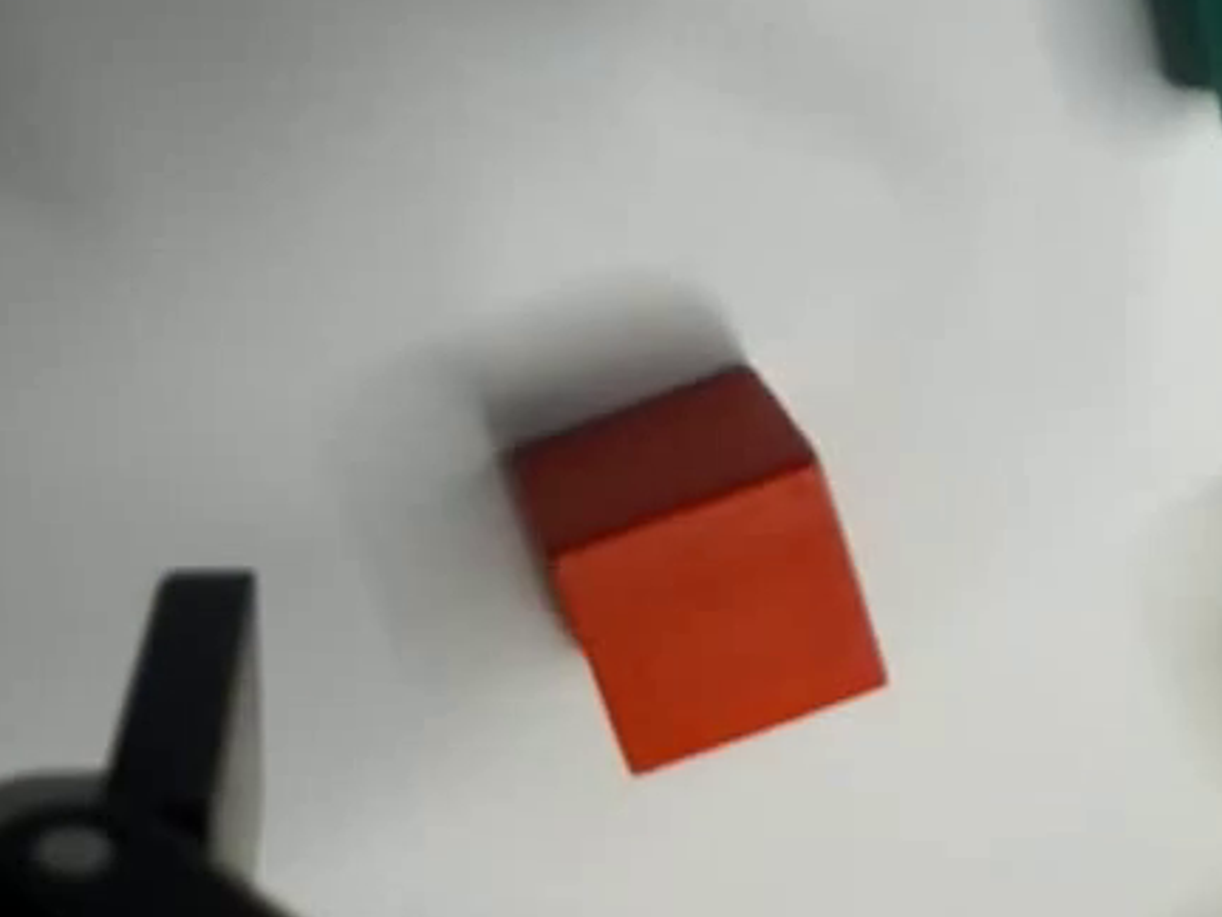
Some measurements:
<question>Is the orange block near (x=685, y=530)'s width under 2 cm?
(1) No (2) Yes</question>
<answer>1</answer>
